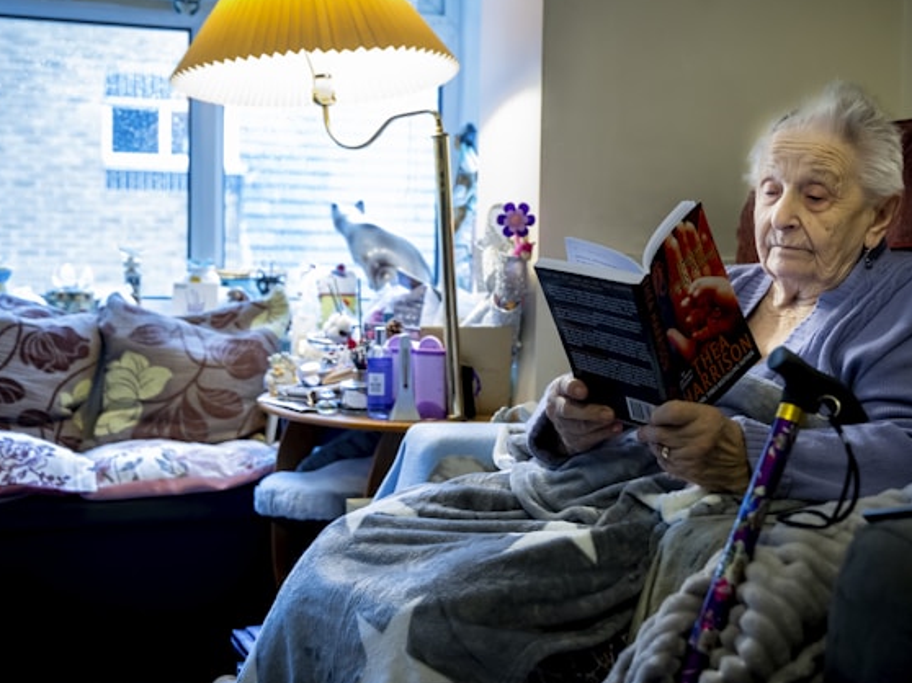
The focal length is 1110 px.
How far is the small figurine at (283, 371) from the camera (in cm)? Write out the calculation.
Edge pixels: (276, 353), (276, 394)
True size ~ 9.6 cm
Apparent size = 394 - 353 = 41 px
Depth = focal length * true size / apparent size = 1110 * 9.6 / 41 = 259.9 cm
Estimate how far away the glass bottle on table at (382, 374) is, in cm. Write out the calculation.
Edge pixels: (380, 343), (380, 415)
True size ~ 14.7 cm
Apparent size = 415 - 343 = 72 px
Depth = focal length * true size / apparent size = 1110 * 14.7 / 72 = 226.6 cm
